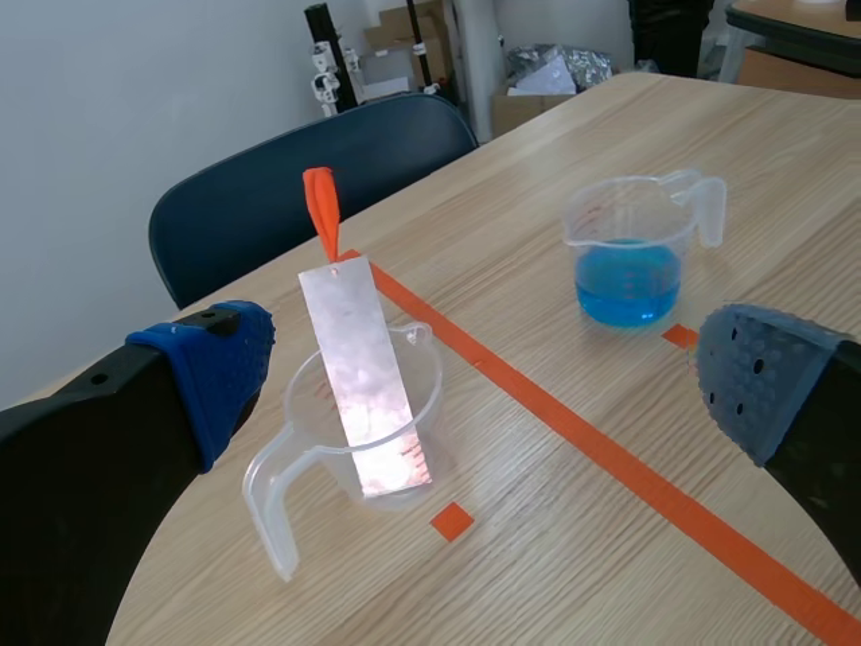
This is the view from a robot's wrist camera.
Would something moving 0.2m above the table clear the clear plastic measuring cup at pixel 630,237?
Yep.

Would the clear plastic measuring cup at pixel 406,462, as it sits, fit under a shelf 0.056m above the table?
Nope.

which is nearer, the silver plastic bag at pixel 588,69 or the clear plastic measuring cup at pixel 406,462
The clear plastic measuring cup.

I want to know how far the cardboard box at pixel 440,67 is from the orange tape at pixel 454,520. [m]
2.438m.

